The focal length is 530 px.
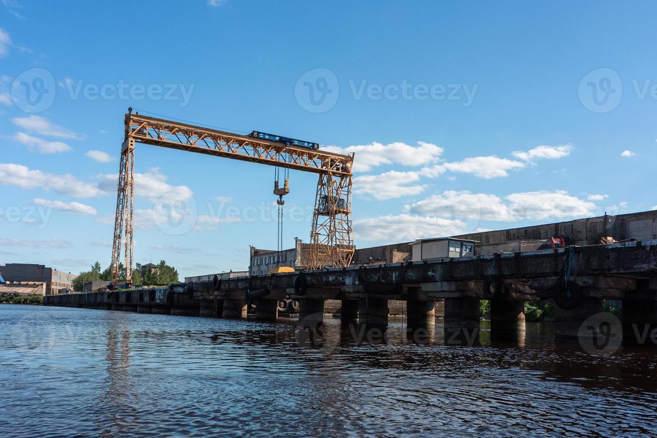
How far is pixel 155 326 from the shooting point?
3747 centimetres

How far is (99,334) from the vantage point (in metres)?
28.4

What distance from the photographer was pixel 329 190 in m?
61.0

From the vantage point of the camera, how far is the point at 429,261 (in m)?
28.7

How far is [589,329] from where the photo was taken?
76.0 feet

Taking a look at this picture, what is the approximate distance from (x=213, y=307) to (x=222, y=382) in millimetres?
49045

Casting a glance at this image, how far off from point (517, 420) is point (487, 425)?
78 cm

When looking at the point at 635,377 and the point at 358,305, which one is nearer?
the point at 635,377

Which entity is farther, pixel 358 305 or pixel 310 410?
pixel 358 305

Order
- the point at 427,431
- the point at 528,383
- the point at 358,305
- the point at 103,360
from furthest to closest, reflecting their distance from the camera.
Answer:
the point at 358,305 → the point at 103,360 → the point at 528,383 → the point at 427,431

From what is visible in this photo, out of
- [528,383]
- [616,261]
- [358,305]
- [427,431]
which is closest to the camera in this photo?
[427,431]

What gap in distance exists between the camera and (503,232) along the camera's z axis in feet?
180

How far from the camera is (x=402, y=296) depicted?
110 ft

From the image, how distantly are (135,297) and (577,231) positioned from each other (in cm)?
5622

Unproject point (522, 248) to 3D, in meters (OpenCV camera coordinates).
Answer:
(13.89, 2.11, 37.54)

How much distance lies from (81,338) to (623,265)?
24.0m

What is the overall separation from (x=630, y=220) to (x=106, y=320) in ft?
147

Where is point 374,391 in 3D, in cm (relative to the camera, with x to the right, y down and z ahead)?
(100, 378, 1158)

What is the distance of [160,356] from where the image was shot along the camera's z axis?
720 inches

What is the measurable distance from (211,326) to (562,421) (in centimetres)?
3231

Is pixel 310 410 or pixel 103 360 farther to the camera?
pixel 103 360

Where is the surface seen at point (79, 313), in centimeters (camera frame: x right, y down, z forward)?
(-2827, 1085, 6193)

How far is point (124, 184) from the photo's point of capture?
68.8 m
